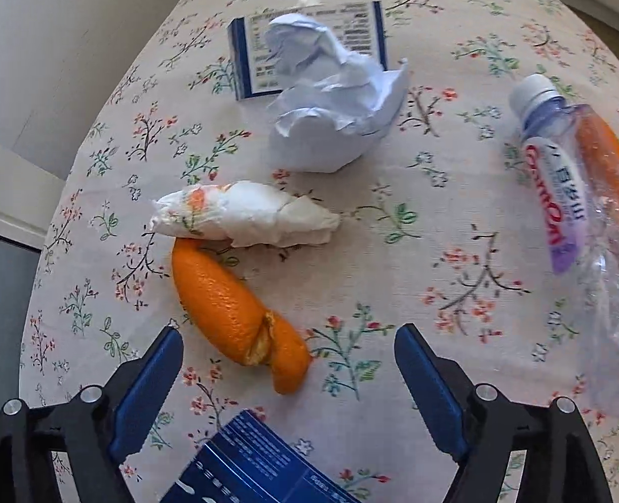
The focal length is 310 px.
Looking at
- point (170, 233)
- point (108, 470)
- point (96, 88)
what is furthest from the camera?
point (96, 88)

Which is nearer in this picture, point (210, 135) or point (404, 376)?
point (404, 376)

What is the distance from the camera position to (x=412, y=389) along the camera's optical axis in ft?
0.313

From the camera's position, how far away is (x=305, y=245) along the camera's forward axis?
161 millimetres

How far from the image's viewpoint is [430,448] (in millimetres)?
120

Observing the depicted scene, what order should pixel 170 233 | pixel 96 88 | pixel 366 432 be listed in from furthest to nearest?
pixel 96 88
pixel 170 233
pixel 366 432

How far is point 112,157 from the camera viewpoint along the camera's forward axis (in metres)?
0.216

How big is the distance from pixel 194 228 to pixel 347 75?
0.322 feet

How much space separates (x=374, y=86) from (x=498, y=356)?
0.437ft

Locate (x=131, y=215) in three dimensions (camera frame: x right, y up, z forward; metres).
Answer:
(-0.128, 0.026, 0.196)

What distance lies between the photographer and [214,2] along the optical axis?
24.7cm

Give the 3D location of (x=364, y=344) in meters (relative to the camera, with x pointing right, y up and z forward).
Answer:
(0.026, -0.044, 0.141)

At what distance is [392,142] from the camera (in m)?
0.163

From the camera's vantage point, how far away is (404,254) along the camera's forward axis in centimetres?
14.8

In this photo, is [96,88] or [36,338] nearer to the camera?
[36,338]

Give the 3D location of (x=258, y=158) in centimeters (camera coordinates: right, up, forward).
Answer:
(-3.1, 5.7, 18.0)

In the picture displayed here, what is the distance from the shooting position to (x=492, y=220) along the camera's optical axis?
0.140 metres

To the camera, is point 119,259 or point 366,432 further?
point 119,259

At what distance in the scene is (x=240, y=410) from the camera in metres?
0.147

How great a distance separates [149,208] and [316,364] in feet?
0.493

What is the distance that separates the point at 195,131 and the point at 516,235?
0.215 meters

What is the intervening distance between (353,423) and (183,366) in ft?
0.325
